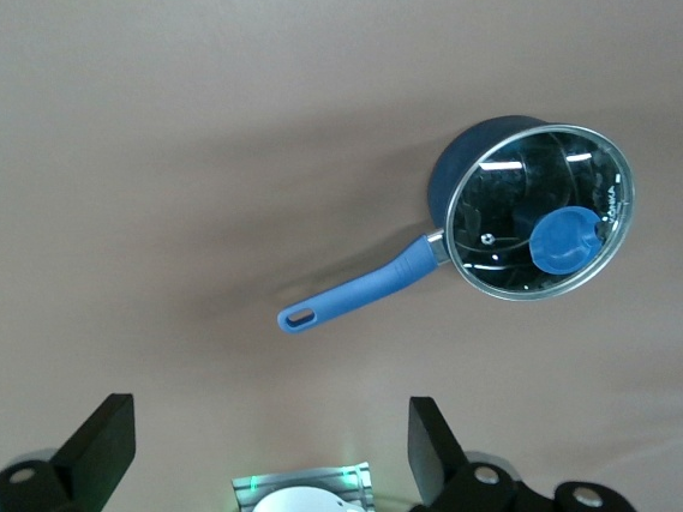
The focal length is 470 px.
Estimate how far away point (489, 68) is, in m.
0.448
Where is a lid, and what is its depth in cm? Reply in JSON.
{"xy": [540, 212], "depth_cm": 39.7}
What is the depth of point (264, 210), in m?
0.499
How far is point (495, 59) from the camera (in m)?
0.445
